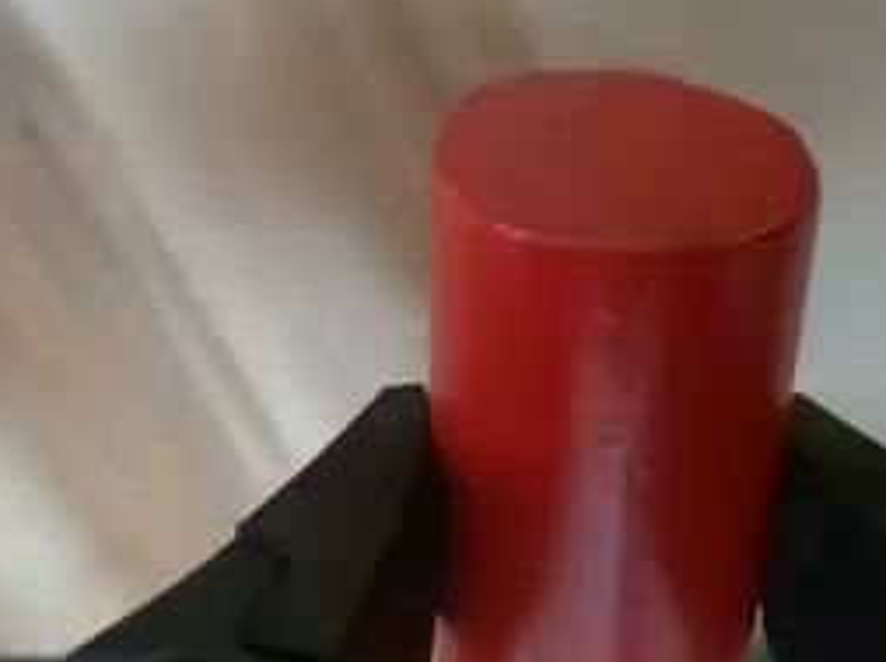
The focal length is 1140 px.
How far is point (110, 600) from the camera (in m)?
0.141
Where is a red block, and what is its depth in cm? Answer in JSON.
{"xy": [618, 450], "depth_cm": 7.9}
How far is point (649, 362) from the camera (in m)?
0.076
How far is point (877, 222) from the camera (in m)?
0.124
